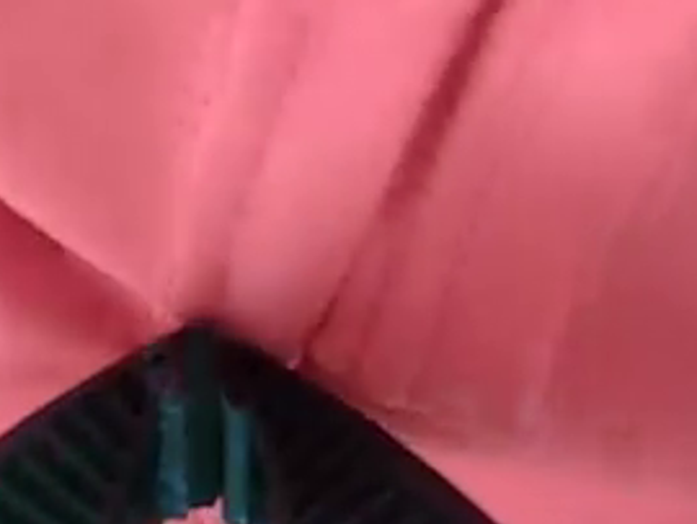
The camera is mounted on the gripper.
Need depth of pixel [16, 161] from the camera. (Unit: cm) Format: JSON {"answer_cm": 11.9}
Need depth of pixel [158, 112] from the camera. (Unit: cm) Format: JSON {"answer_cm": 11.3}
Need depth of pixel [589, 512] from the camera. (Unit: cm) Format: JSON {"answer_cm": 14.4}
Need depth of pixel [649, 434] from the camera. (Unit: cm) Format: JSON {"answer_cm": 13.3}
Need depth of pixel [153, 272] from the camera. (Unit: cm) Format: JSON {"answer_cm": 12.7}
